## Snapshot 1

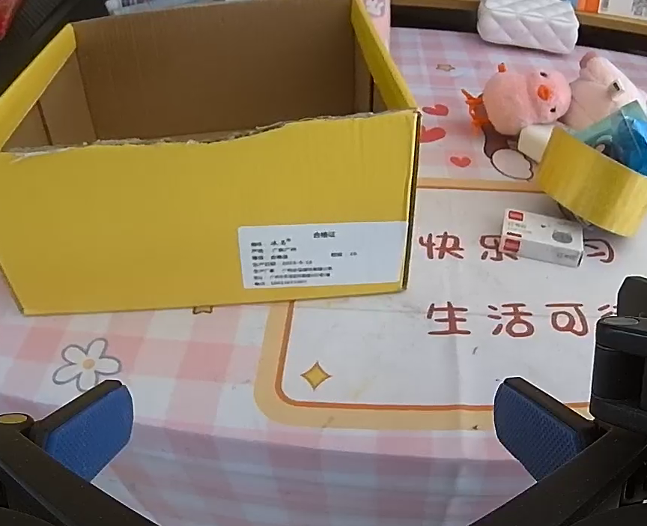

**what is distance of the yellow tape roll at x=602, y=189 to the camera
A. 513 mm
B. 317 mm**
B.

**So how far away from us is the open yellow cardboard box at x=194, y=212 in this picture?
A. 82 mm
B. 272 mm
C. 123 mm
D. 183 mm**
B.

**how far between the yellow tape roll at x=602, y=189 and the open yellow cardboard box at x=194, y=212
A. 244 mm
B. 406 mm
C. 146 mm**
A.

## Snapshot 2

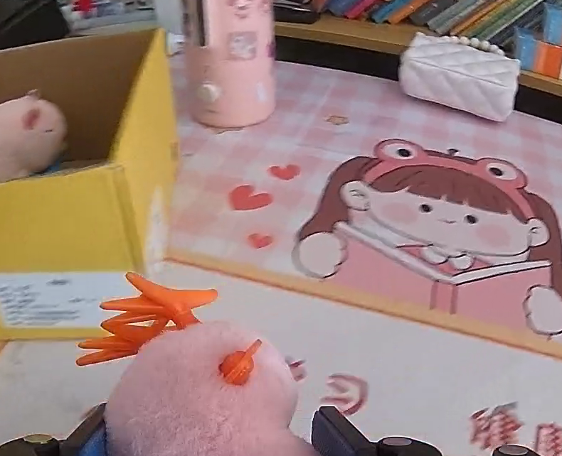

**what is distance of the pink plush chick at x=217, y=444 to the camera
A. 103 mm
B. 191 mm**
A.

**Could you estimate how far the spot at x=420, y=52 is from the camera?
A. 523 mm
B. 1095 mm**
A.

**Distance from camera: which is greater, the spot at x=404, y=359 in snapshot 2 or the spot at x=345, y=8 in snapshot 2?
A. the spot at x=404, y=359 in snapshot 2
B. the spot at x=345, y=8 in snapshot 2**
B.

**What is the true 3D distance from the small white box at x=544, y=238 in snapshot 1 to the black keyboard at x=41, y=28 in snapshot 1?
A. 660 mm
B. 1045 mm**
A.

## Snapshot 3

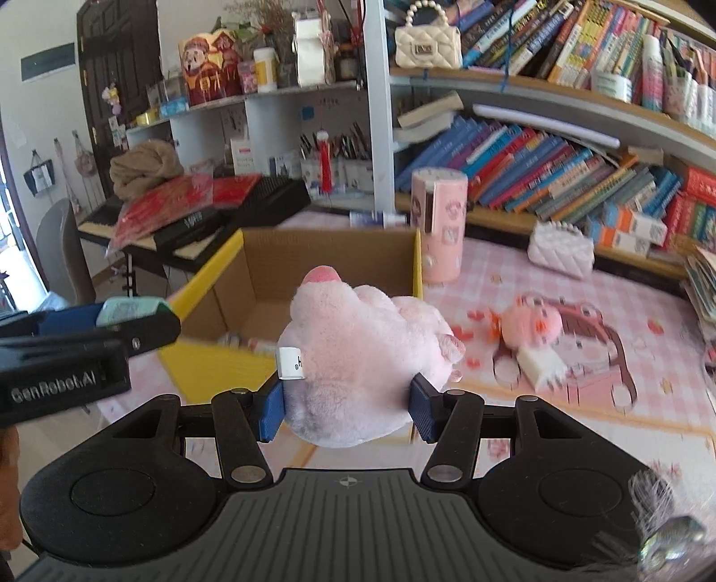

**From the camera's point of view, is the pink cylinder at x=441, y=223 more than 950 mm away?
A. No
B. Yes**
A.

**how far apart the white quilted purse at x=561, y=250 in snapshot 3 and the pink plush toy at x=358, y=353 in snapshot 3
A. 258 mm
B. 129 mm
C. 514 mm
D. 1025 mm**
C.

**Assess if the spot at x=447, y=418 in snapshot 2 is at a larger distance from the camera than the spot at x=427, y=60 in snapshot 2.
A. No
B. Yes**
A.

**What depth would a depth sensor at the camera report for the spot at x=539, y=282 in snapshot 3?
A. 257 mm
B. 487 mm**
B.

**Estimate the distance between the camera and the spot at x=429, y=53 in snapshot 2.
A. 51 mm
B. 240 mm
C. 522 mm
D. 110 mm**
C.

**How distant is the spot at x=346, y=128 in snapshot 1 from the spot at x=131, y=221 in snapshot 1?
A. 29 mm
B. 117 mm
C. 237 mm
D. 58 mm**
B.

